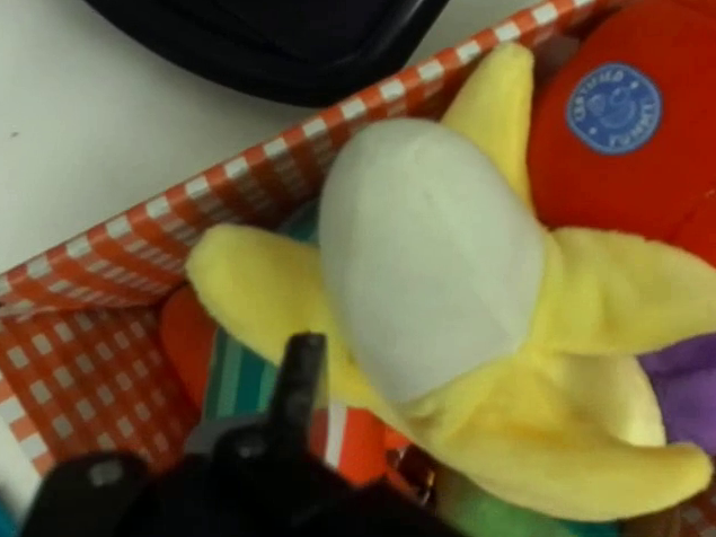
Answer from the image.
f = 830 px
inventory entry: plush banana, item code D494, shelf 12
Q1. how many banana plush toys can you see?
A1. just one

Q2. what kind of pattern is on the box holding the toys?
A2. it has an orange and white checked pattern.

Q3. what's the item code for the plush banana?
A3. D494

Q4. is the banana plush toy at (429, 244) behind point (289, 422) depth-wise
(Y/N)
A4. Y

Q5. Calculate the distance from the red plush at (708, 143) to the banana plush toy at (429, 244).
A5. 7 cm

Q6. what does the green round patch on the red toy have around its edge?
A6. the patch is blue, not green, and has white lettering

